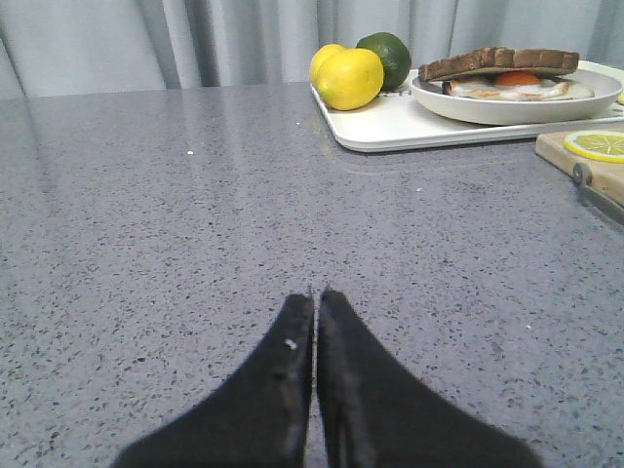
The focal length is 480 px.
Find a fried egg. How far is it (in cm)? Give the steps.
Location: (519, 85)
Endpoints: (443, 86), (586, 86)
Span in the image = 586 − 443 = 143 px
True span ≈ 14.0 cm
Depth = focal length × true span ÷ span in the image = 480 × 14.0 ÷ 143 = 47.0 cm
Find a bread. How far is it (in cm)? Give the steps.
Location: (547, 62)
Endpoints: (497, 47), (499, 73)
Span in the image = √((499 − 497)² + (73 − 47)²) = 26 px
True span ≈ 2.4 cm
Depth = focal length × true span ÷ span in the image = 480 × 2.4 ÷ 26 = 44.3 cm
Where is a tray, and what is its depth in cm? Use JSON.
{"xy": [393, 124], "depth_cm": 48.2}
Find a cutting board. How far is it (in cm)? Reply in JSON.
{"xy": [607, 175], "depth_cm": 31.5}
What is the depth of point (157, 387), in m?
0.195
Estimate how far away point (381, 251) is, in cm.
27.2
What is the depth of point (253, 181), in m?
0.371
